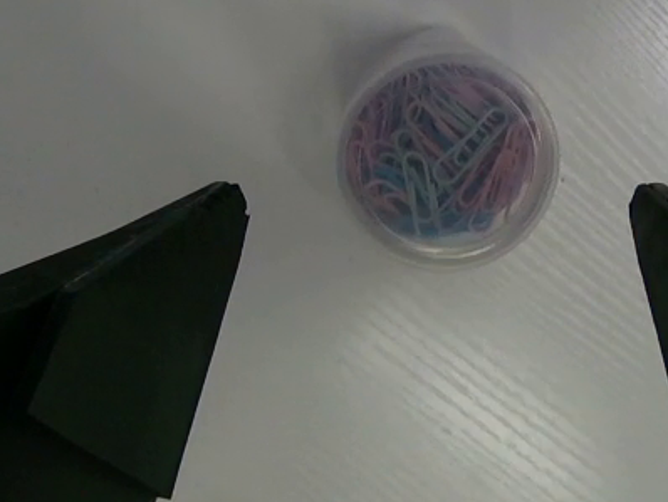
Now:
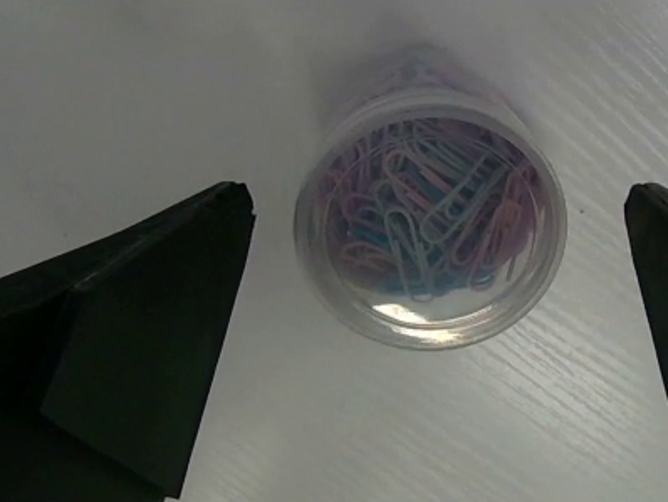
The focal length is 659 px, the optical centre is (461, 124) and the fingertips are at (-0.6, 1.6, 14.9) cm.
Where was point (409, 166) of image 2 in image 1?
[425, 118]
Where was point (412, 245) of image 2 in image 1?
[424, 186]
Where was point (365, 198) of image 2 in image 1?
[385, 145]
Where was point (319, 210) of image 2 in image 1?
[347, 154]
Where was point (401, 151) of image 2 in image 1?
[420, 104]
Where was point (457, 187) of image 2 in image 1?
[464, 138]
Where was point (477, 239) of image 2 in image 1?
[479, 185]
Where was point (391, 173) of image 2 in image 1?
[410, 122]
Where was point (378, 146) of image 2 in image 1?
[399, 99]
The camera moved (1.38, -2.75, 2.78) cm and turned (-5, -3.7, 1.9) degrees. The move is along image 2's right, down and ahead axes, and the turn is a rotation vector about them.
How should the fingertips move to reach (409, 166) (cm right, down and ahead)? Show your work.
Match in image 1: (425, 118)
Lens distortion: small
Corrected for the turn = (425, 118) rotated by (5, 3.7, -1.9) degrees = (466, 61)
Shift in y = 61 - 166 = -105 px
Pixels from centre = 61 - 124 = -63 px
Depth = (focal length * move down - pixels from centre * move ahead) / shift = (659 * (-2.75) - (-63) * 2.78) / (-105) = (-1812.25 - (-175.14)) / (-105) = -1637.11 / (-105) = 15.6 cm
Right of the camera = (x - centre x) * depth / focal length = (409 - 461) * 15.6 / 659 = -1.2 cm
Down from the camera = (y - centre y) * depth / focal length = (166 - 124) * 15.6 / 659 = 1.0 cm
From the fingertips = (right, down, depth) - fingertips = (-1.2, 1.0, 15.6) - (-0.6, 1.6, 14.9) = (-0.6, -0.6, 0.7) cm
If I closed now, would that point be between the fingertips? maybe
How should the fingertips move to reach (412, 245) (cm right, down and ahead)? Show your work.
Match in image 1: (424, 186)
Lens distortion: small
Corrected for the turn = (424, 186) rotated by (5, 3.7, -1.9) degrees = (468, 129)
Shift in y = 129 - 245 = -116 px
Pixels from centre = 129 - 124 = 5 px
Depth = (focal length * move down - pixels from centre * move ahead) / shift = (659 * (-2.75) - 5 * 2.78) / (-116) = (-1812.25 - 13.9) / (-116) = -1826.15 / (-116) = 15.7 cm
Right of the camera = (x - centre x) * depth / focal length = (412 - 461) * 15.7 / 659 = -1.2 cm
Down from the camera = (y - centre y) * depth / focal length = (245 - 124) * 15.7 / 659 = 2.9 cm
From the fingertips = (right, down, depth) - fingertips = (-1.2, 2.9, 15.7) - (-0.6, 1.6, 14.9) = (-0.6, 1.3, 0.8) cm
If I closed now, would that point be between the fingertips? maybe
